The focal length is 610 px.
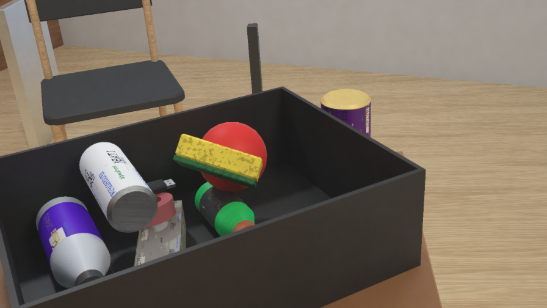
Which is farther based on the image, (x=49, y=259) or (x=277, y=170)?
(x=277, y=170)

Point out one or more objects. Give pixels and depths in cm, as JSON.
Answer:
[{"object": "bottle", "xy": [72, 242], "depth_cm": 64.4}, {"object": "can", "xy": [118, 187], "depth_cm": 61.7}, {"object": "plug", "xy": [160, 186], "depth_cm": 71.3}]

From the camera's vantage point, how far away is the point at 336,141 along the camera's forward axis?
757mm

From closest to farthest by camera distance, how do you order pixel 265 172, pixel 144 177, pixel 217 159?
pixel 217 159
pixel 144 177
pixel 265 172

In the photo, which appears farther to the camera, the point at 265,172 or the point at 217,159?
the point at 265,172

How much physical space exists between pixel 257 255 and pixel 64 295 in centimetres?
16.9

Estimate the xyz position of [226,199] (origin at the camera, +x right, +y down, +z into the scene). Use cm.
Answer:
(-5.6, 5.4, 72.9)

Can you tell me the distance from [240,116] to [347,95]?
0.489 ft

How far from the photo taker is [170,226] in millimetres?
692

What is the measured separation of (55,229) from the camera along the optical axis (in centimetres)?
67.5

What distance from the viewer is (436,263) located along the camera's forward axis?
1837 mm

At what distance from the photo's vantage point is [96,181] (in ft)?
2.138

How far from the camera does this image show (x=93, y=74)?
2182 mm

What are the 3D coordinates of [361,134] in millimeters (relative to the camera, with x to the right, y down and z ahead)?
(101, -23, 706)

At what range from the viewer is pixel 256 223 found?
76.6 cm

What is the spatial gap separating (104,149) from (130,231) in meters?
0.117

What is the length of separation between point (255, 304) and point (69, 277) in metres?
0.200

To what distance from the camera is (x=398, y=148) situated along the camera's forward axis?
2534 millimetres
